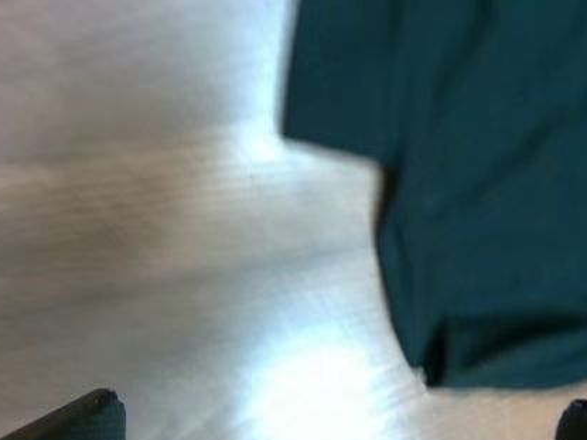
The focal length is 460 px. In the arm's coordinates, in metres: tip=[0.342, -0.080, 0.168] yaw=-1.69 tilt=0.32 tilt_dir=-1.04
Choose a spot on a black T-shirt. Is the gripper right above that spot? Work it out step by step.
Black T-shirt: pixel (573, 122)
Spot straight below the gripper: (263, 233)
Error right in the image ≈ 0.197 m
Error up in the image ≈ 0.062 m
Image right, in the arm's axes = (cos(yaw), sin(yaw)) = (cos(-1.69), sin(-1.69)) = (-0.119, -0.993)
Image up, in the arm's axes = (-sin(yaw), cos(yaw)) = (0.993, -0.119)
Move = error right · image right + error up · image up = 0.197 · (-0.119, -0.993) + 0.062 · (0.993, -0.119) = (0.038, -0.203) m
Target = tip + move = (0.342, -0.080) + (0.038, -0.203) = (0.380, -0.283) m
Distance to move = √(0.038² + (-0.203)²) = 0.207 m
Lined up (within 0.02 m)? 0.207 ≥ 0.02, so no
